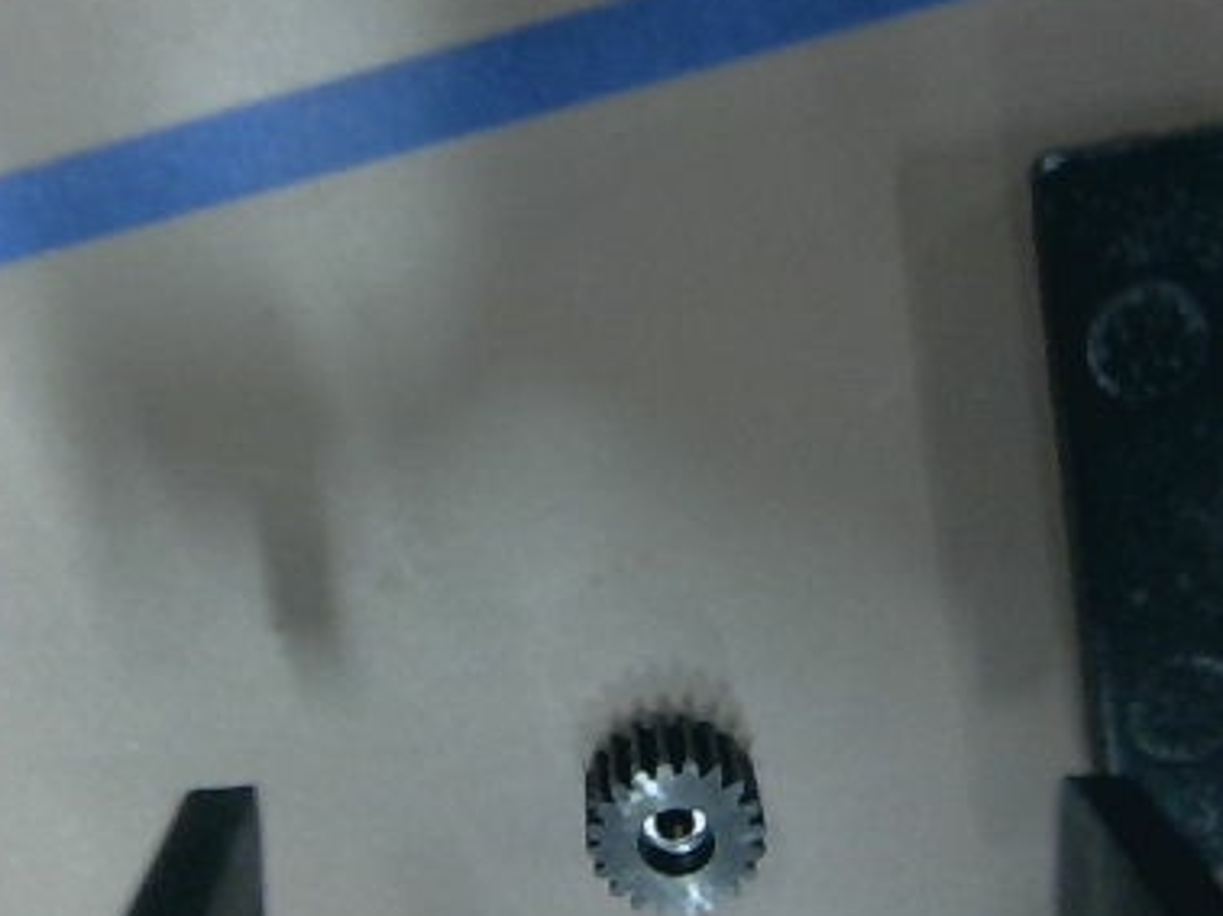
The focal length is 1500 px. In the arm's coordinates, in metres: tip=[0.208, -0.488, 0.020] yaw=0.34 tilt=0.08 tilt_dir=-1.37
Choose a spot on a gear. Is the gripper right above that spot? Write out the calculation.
Gear: at (674, 814)
Going straight down, the gripper lands at: (641, 731)
Offset right in the picture ≈ 0.004 m
Offset up in the picture ≈ -0.009 m
Picture right, in the arm's axes = (cos(yaw), sin(yaw)) = (cos(0.34), sin(0.34)) = (0.943, 0.333)
Picture up, in the arm's axes = (-sin(yaw), cos(yaw)) = (-0.333, 0.943)
Move = offset right * picture right + offset up * picture up = 0.004 * (0.943, 0.333) + (-0.009) * (-0.333, 0.943) = (0.007, -0.007) m
New position = tip + move = (0.208, -0.488) + (0.007, -0.007) = (0.215, -0.495) m
Length of the move = sqrt(0.007^2 + (-0.007)^2) = 0.010 m
Lined up (within 0.02 m)? 0.010 < 0.02, so yes
